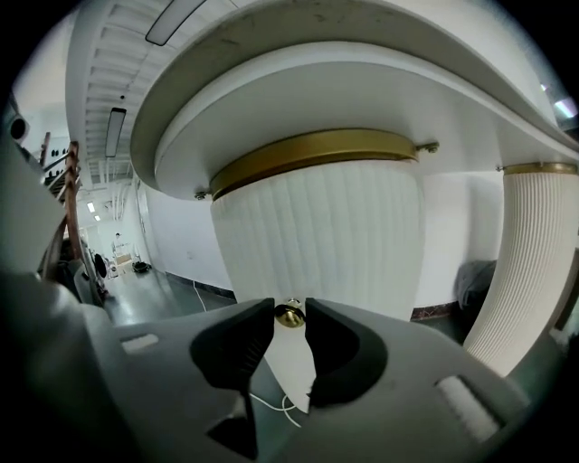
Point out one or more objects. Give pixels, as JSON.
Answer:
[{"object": "white fluted round cabinet", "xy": [316, 236]}]

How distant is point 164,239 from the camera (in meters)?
1.44

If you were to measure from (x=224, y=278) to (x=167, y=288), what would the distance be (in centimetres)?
121.4

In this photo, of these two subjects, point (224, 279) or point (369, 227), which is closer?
point (369, 227)

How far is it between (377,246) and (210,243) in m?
1.13

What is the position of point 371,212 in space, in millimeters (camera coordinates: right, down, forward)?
(63, -15, 97)

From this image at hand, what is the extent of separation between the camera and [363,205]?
9.6cm

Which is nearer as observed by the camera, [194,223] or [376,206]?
[376,206]

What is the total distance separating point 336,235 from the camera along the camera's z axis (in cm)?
10.2

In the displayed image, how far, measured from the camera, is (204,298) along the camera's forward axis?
1112 mm

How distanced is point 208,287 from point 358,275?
1.47m

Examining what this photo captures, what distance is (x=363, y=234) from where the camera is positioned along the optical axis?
10.0 cm

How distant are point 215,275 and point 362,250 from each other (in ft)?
4.09

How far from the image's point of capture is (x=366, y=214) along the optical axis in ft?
0.32

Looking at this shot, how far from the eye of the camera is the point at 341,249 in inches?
4.05

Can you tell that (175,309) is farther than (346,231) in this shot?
Yes

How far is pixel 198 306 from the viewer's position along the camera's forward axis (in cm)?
102.7

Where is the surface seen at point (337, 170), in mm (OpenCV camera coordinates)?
(36, -46, 93)
